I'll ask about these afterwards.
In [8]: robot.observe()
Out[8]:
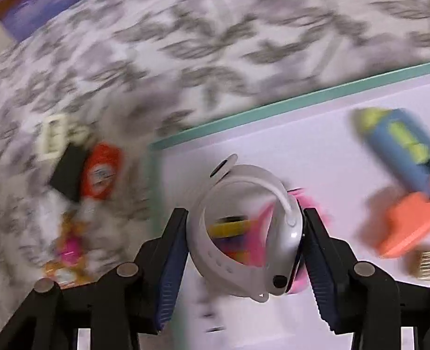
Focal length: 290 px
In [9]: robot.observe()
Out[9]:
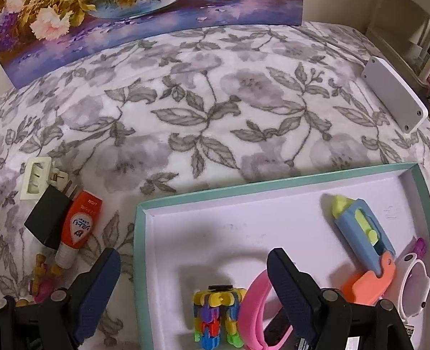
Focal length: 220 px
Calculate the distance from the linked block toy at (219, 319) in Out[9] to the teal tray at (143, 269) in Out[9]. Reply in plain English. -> About 0.064 m apart.
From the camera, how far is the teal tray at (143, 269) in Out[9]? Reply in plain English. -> It's about 0.141 m away.
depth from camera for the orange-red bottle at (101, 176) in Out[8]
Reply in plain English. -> About 0.239 m.
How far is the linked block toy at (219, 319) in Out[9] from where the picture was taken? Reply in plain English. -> That's 0.115 m.
